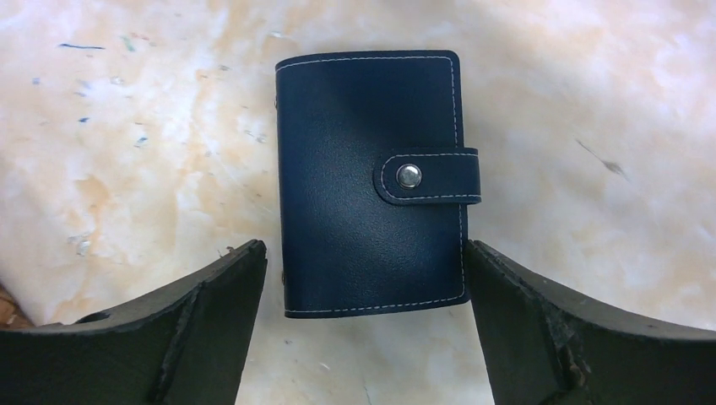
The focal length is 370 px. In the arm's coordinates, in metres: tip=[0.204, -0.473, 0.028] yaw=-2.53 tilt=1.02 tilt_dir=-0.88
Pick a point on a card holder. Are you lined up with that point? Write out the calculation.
Card holder: pixel (379, 169)
Spot straight below the gripper: (364, 249)
Error right in the image: about 0.008 m
Error up in the image: about 0.029 m
Image right, in the arm's axes = (cos(yaw), sin(yaw)) = (cos(-2.53), sin(-2.53)) = (-0.819, -0.574)
Image up, in the arm's axes = (-sin(yaw), cos(yaw)) = (0.574, -0.819)
Move = error right * image right + error up * image up = 0.008 * (-0.819, -0.574) + 0.029 * (0.574, -0.819) = (0.010, -0.028) m
Goal = tip + move = (0.204, -0.473) + (0.010, -0.028) = (0.214, -0.501) m
Distance to move = sqrt(0.010^2 + (-0.028)^2) = 0.030 m
Lined up (within 0.02 m)? 0.030 >= 0.02, so no
